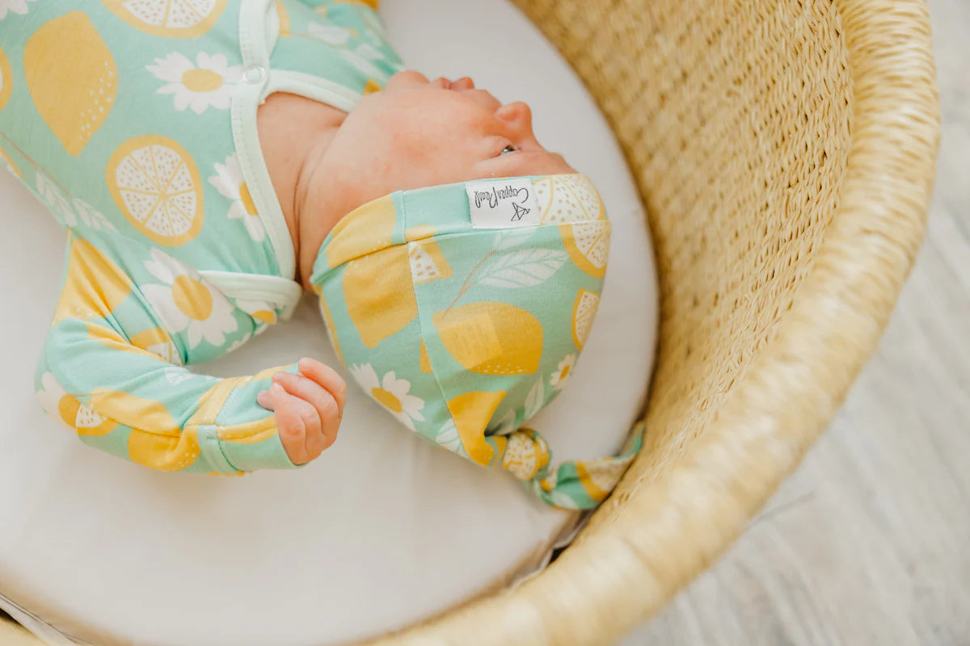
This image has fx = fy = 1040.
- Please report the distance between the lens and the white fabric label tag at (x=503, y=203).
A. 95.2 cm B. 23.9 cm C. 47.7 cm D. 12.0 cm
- C.
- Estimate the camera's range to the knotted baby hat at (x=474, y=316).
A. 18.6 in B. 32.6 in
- A.
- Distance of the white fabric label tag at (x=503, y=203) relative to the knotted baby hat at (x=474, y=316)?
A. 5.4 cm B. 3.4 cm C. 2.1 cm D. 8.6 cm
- A.
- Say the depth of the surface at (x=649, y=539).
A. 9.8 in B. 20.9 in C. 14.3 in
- C.
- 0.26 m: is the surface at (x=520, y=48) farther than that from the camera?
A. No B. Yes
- B.
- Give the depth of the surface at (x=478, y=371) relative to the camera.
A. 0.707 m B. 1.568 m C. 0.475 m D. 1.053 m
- C.
